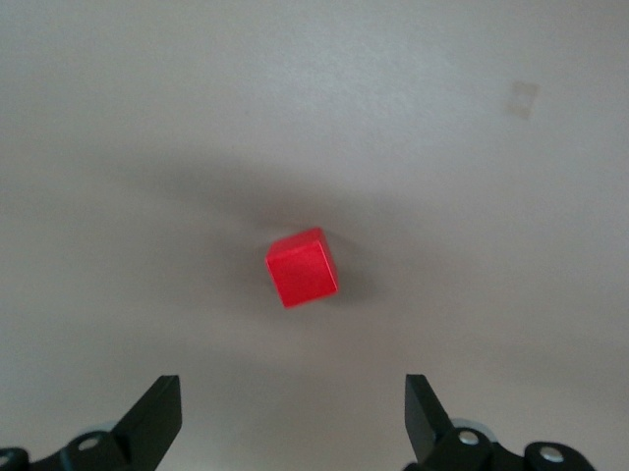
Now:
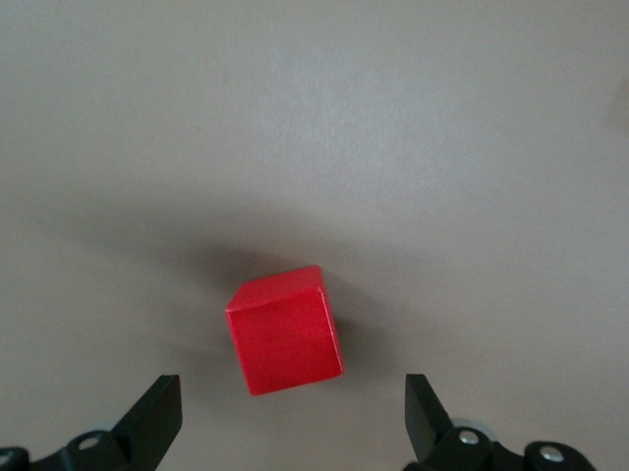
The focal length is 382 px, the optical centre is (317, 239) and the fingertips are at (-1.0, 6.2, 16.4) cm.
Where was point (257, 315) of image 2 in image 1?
[284, 261]
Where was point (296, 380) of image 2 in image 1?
[310, 297]
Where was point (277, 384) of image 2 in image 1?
[299, 300]
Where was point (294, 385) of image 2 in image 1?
[309, 300]
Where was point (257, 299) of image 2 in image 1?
[284, 251]
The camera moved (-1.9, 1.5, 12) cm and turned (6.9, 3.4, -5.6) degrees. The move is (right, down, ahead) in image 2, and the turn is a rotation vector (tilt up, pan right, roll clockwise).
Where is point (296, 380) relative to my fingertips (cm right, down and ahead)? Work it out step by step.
In image 1: (310, 297)
Lens distortion: small
Corrected for the turn = (310, 297) rotated by (-6.9, -3.4, 5.6) degrees = (279, 343)
Parallax in y = 343 - 380 = -37 px
Pixels from centre = 343 - 239 = 104 px
Depth = (focal length * move down - pixels from centre * move ahead) / parallax = (382 * 1.5 - 104 * 12) / (-37) = (573 - 1248) / (-37) = -675 / (-37) = 18.2 cm
Right of the camera = (x - centre x) * depth / focal length = (296 - 317) * 18.2 / 382 = -1.0 cm
Down from the camera = (y - centre y) * depth / focal length = (380 - 239) * 18.2 / 382 = 6.7 cm
From the fingertips = (right, down, depth) - fingertips = (-1.0, 6.7, 18.2) - (-1.0, 6.2, 16.4) = (0.0, 0.5, 1.8) cm
Between the fingers? no
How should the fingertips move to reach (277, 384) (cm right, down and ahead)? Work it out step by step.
In image 1: (299, 300)
Lens distortion: small
Corrected for the turn = (299, 300) rotated by (-6.9, -3.4, 5.6) degrees = (267, 345)
Parallax in y = 345 - 384 = -39 px
Pixels from centre = 345 - 239 = 106 px
Depth = (focal length * move down - pixels from centre * move ahead) / parallax = (382 * 1.5 - 106 * 12) / (-39) = (573 - 1272) / (-39) = -699 / (-39) = 17.9 cm
Right of the camera = (x - centre x) * depth / focal length = (277 - 317) * 17.9 / 382 = -1.9 cm
Down from the camera = (y - centre y) * depth / focal length = (384 - 239) * 17.9 / 382 = 6.8 cm
From the fingertips = (right, down, depth) - fingertips = (-1.9, 6.8, 17.9) - (-1.0, 6.2, 16.4) = (-0.9, 0.6, 1.5) cm
Between the fingers? maybe
